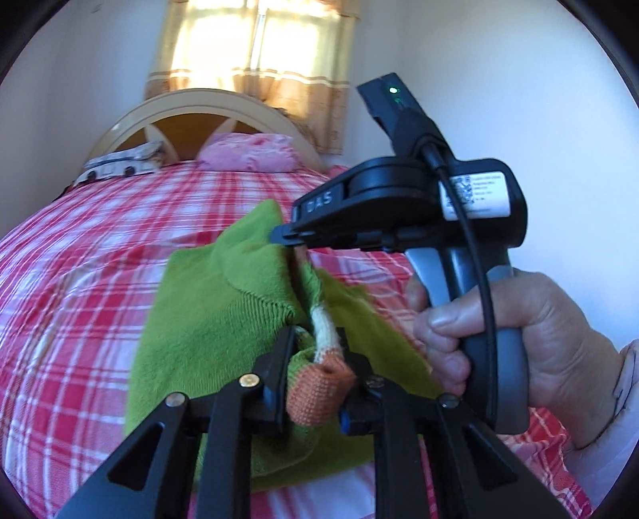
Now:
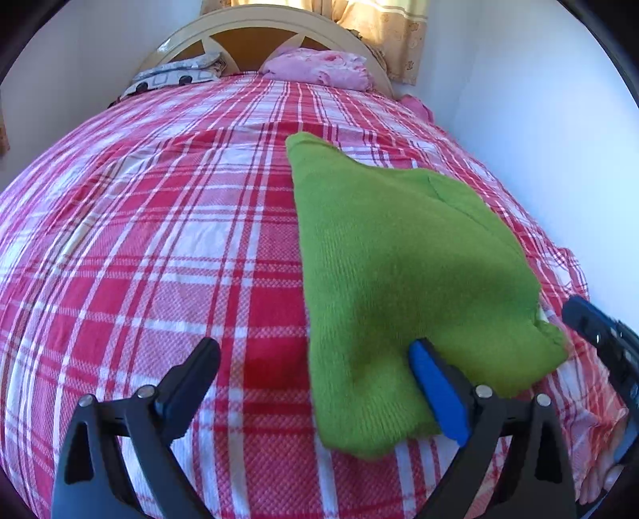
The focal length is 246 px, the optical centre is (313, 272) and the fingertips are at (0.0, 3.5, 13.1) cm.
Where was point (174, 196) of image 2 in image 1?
[113, 315]
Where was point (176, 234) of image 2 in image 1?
[116, 351]
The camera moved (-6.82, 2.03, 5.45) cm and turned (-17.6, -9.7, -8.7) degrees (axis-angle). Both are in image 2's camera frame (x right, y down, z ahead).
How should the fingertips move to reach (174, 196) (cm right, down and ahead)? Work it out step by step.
Match in image 1: (113, 315)
Lens distortion: too large to triangulate
Depth ≈ 22.1 cm
Right of the camera ≈ -14.7 cm
Down from the camera ≈ -8.0 cm
From the fingertips = (right, down, depth) - fingertips = (-14.7, -8.0, 22.1) - (0.0, 3.5, 13.1) = (-14.7, -11.5, 9.0) cm
If I closed now, would that point be between the fingertips? no
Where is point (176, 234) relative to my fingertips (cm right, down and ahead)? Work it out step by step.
Match in image 1: (116, 351)
Lens distortion: too large to triangulate
Depth ≈ 18.6 cm
Right of the camera ≈ -11.7 cm
Down from the camera ≈ -3.3 cm
From the fingertips = (right, down, depth) - fingertips = (-11.7, -3.3, 18.6) - (0.0, 3.5, 13.1) = (-11.7, -6.8, 5.5) cm
If I closed now, would that point be between the fingertips? no
